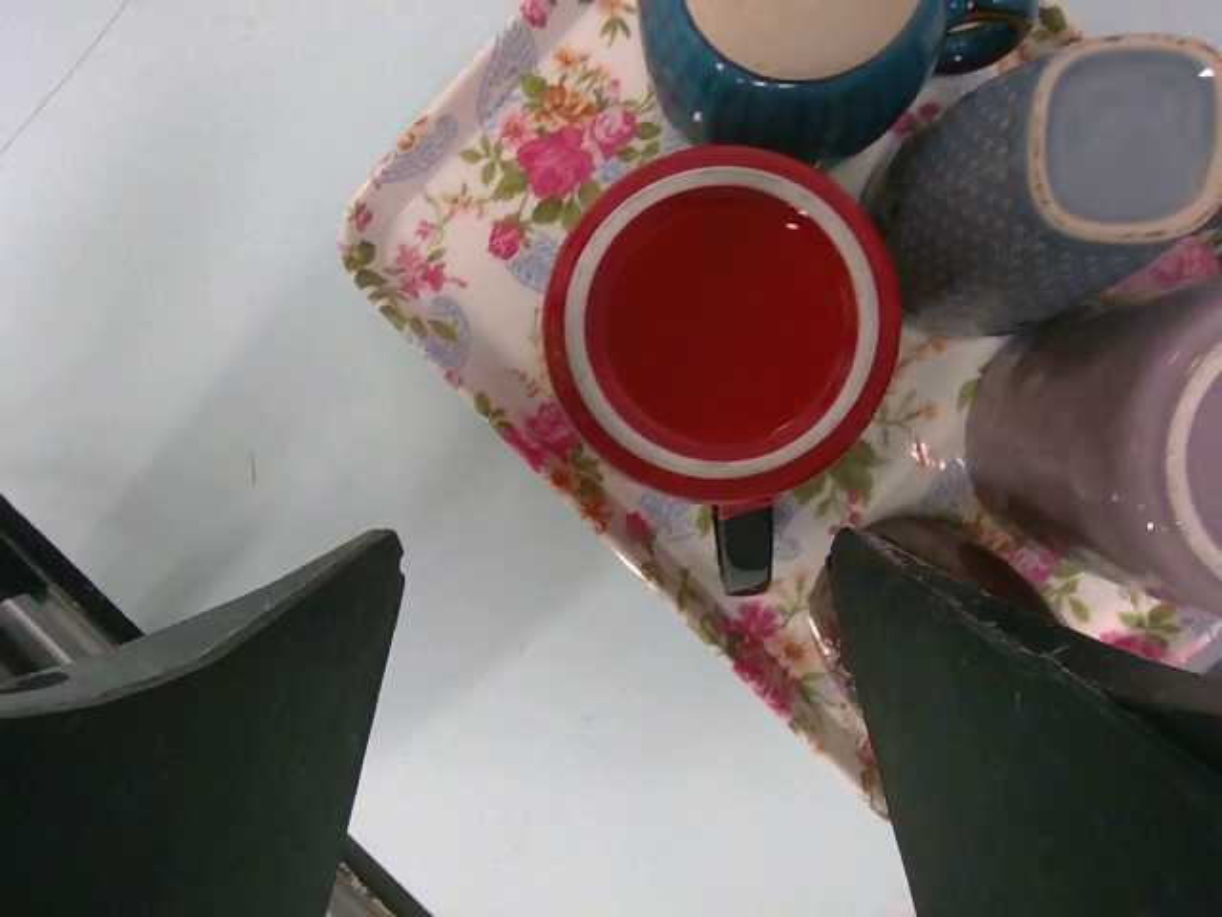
If the blue mug located at (x=808, y=81) were pushed to the left in the image, would it end up nearer the photo's centre? yes
Which way should the camera pan to bring the blue mug located at (x=808, y=81) to the middle of the frame: right or left? right
